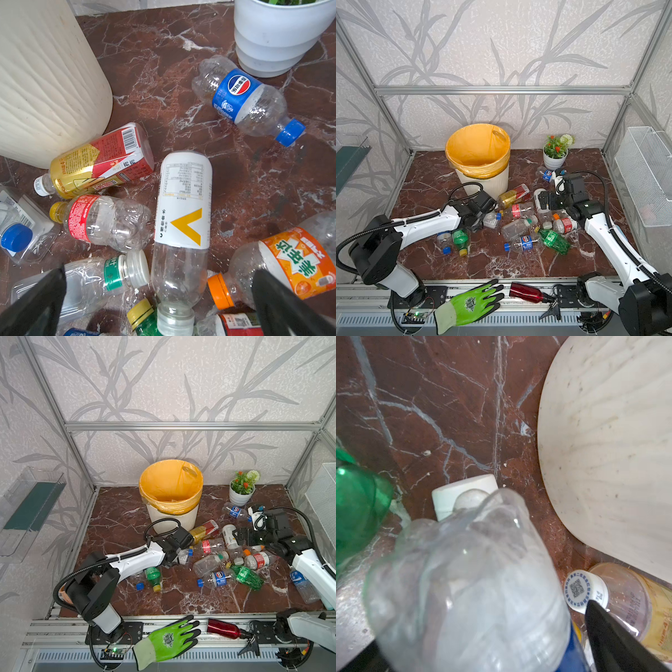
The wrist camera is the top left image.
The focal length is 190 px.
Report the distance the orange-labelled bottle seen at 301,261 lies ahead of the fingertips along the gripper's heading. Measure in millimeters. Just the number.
56
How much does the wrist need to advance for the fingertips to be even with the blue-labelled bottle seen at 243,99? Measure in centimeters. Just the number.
18.9
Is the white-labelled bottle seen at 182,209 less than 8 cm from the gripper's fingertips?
no
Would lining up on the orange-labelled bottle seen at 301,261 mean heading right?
yes
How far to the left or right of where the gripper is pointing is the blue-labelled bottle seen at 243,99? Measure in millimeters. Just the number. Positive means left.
-114
